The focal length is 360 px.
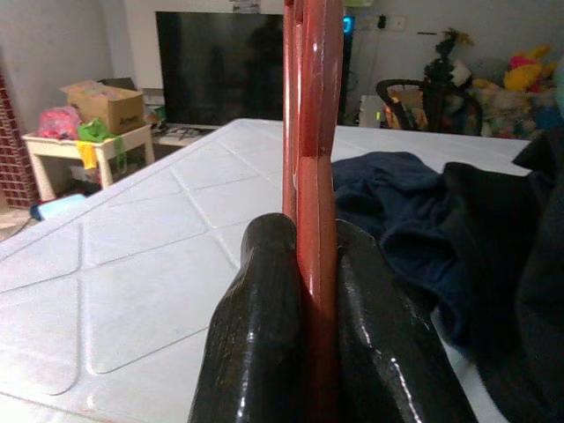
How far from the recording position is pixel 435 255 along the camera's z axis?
0.224 meters

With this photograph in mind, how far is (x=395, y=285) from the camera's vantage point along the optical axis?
6.4cm

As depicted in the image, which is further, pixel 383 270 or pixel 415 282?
pixel 415 282

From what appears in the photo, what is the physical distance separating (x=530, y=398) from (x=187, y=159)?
509 millimetres

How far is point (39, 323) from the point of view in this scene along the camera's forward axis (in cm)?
23.2

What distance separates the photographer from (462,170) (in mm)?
266

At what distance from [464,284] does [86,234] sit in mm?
321

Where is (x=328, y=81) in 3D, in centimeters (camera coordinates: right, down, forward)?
(1.0, -2.9, 8.2)

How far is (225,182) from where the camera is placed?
0.478 m

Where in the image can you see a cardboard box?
(105,105)

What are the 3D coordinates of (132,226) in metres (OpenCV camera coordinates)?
(-0.153, 0.016, 0.359)

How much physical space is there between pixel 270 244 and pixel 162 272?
24.1 cm

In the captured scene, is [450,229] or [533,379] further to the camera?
[450,229]

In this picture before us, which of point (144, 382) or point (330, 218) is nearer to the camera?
point (330, 218)

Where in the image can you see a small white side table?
(74, 150)

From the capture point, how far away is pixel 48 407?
0.590ft

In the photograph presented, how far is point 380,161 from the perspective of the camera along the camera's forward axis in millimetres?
506

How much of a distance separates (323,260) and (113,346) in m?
0.200

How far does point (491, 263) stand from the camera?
0.208 meters

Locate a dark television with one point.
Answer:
(220, 65)
